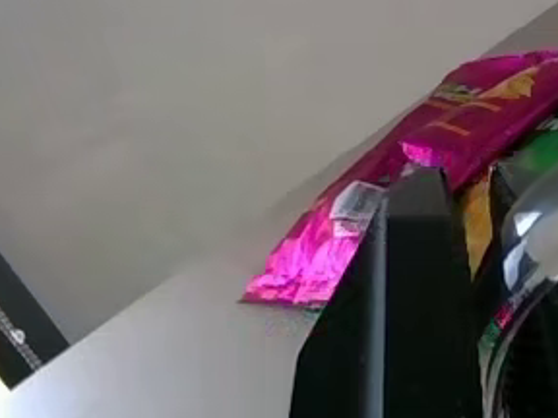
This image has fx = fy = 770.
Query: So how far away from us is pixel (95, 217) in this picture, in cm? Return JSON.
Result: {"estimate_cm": 63.0}
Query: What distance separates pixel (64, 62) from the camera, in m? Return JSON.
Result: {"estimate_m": 0.606}
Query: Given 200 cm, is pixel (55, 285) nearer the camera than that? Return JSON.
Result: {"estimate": true}
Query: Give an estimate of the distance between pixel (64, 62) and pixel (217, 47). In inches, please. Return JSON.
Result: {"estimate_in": 4.7}
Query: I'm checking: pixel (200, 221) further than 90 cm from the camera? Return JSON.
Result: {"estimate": false}
